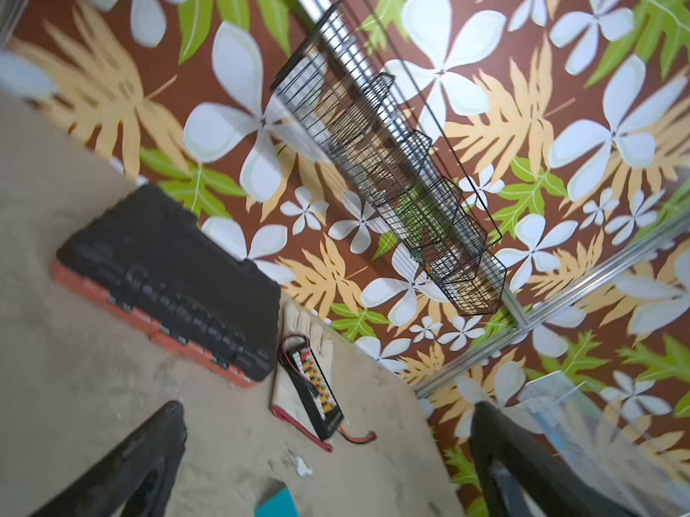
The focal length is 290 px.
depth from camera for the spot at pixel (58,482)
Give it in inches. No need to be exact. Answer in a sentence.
Measured from the camera, the spot at pixel (58,482) is 8 in away.
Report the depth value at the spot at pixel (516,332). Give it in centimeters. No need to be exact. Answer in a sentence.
The distance from the camera to the spot at pixel (516,332) is 92 cm.
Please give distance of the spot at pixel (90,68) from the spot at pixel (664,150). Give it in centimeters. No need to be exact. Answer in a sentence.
As the crow flies, the spot at pixel (90,68) to the spot at pixel (664,150) is 113 cm.
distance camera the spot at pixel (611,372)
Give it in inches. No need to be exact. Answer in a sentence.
Along the camera's viewing axis, the spot at pixel (611,372) is 29 in out.
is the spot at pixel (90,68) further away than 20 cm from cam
yes
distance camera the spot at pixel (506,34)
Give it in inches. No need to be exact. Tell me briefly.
The spot at pixel (506,34) sits 20 in from the camera.
